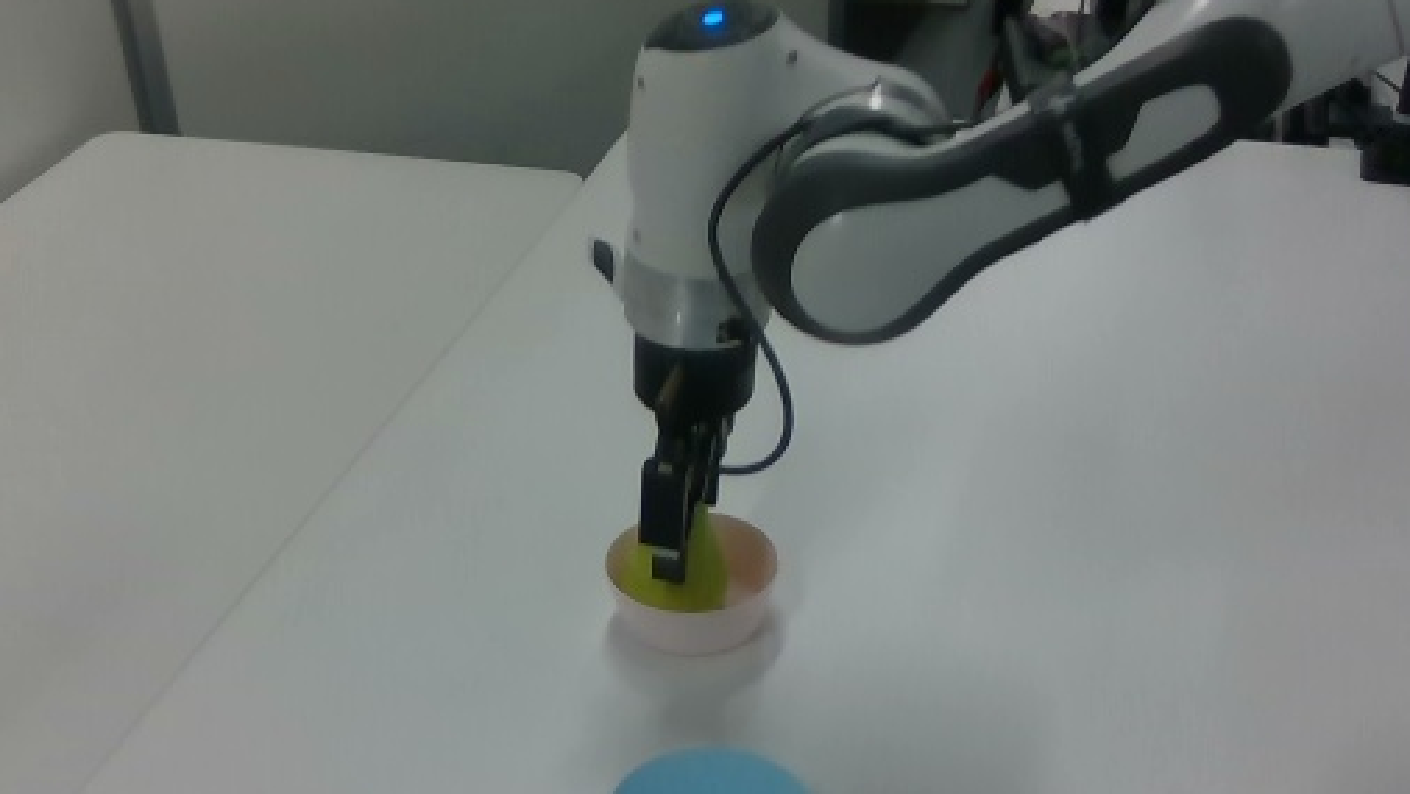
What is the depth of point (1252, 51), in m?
0.770
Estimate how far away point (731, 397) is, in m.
1.005
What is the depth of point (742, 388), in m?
1.009
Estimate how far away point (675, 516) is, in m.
1.015
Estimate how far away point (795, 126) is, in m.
0.905
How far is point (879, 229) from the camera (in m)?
0.816
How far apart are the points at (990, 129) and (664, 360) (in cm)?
24.7
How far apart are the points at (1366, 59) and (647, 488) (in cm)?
43.3
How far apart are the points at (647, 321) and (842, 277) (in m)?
0.169
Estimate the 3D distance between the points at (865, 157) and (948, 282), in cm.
7.4
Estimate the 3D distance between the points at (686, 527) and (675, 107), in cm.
26.9
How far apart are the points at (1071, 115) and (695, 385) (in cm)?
27.9
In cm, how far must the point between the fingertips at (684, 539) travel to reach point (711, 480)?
4.6
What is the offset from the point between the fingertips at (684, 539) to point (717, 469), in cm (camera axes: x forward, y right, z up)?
0.7, 2.3, 4.6
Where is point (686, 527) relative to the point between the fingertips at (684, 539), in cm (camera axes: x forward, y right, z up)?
-7.0, -0.4, 0.6
